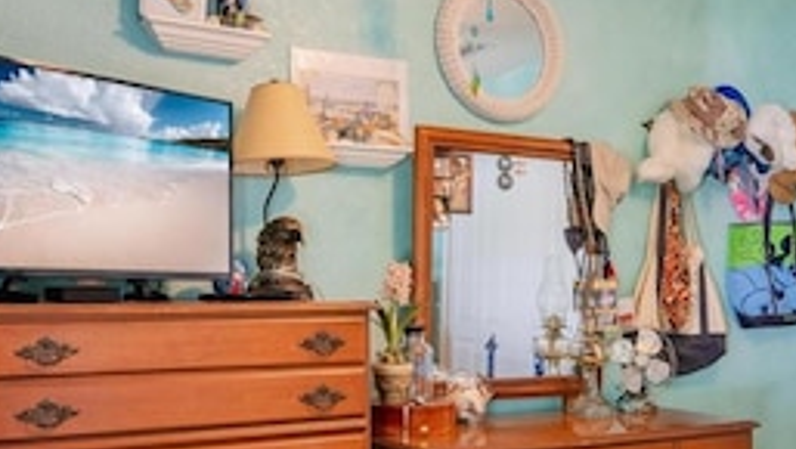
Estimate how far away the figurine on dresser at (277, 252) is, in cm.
228.9
